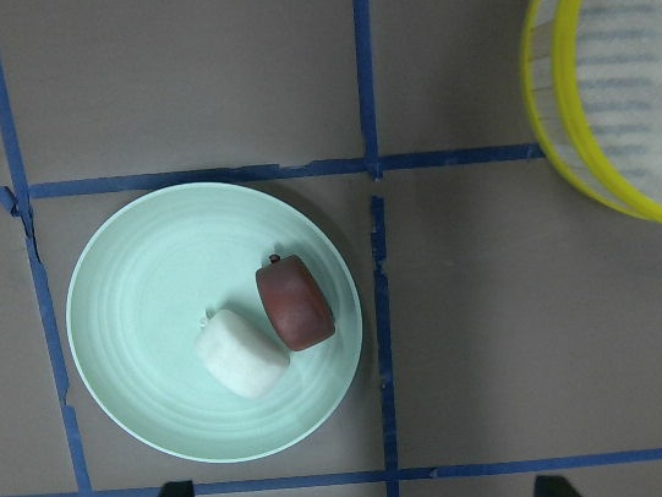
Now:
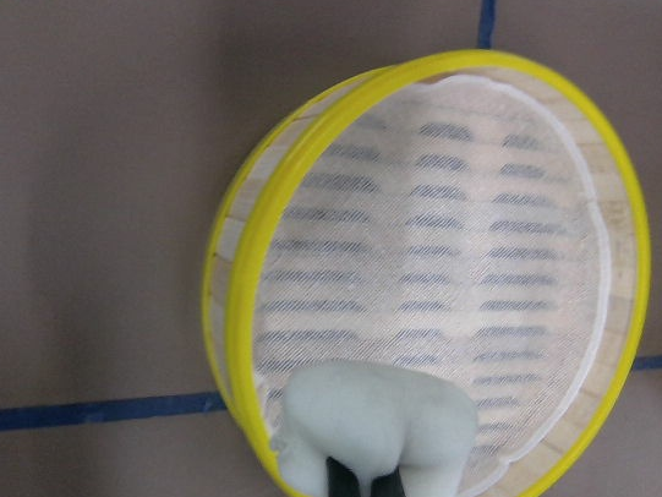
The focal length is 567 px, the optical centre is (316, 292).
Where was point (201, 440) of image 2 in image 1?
[525, 179]
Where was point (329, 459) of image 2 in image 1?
moved
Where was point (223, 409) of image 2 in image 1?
[541, 156]
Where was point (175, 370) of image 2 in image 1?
[505, 124]
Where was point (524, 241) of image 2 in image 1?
out of view
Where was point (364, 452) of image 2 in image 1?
moved
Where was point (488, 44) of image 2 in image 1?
out of view
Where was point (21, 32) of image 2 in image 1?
out of view
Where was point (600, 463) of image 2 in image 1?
out of view
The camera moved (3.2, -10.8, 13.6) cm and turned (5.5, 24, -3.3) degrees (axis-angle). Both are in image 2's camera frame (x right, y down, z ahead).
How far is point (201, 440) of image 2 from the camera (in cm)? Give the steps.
Match in image 1: (525, 179)
Lens distortion: small
With the camera's turn undone = (525, 179) rotated by (-5.5, -24, 3.3) degrees = (282, 245)
Shift in y = 245 - 440 = -195 px
Pixels from centre = 245 - 292 = -47 px
Depth = (focal length · move down - pixels from centre · move ahead) / shift = (567 · (-10.8) - (-47) · 13.6) / (-195) = (-6123.6 - (-639.2)) / (-195) = -5484.4 / (-195) = 28.1 cm
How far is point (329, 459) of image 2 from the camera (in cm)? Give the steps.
Match in image 1: it moved, so can't triangulate
Depth by eye ≈ 15.5 cm
